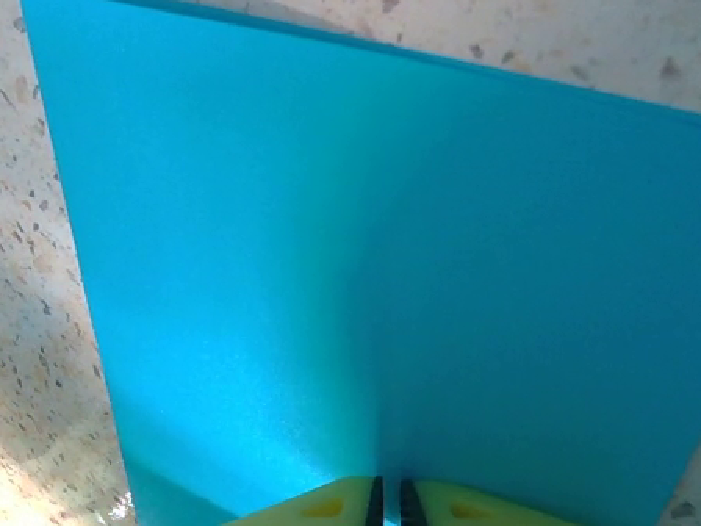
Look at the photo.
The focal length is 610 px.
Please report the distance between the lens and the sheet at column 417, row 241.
7.0 cm.
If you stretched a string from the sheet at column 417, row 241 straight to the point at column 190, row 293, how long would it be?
4.3 cm.
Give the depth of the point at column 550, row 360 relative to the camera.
6.7 cm.
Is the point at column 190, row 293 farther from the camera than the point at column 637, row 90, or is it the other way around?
The point at column 190, row 293.
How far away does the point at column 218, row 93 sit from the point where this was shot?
7.7 cm.
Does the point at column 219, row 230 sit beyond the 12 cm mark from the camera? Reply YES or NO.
NO.
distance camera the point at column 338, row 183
7.3 cm.
